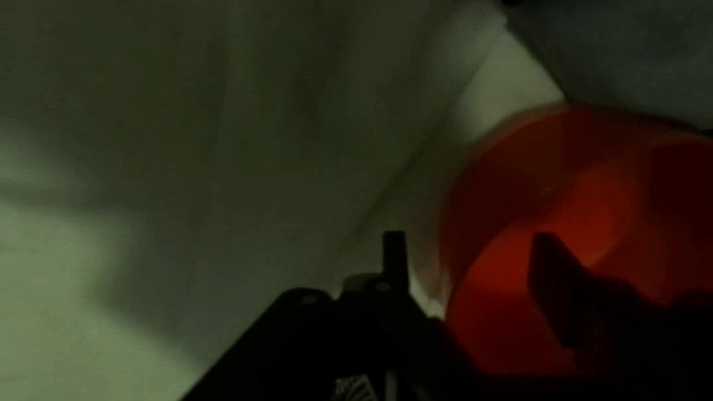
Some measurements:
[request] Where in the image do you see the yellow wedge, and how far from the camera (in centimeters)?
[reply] not in this picture
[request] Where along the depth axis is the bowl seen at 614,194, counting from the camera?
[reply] 19.9 centimetres
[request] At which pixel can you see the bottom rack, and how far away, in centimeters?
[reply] not in frame
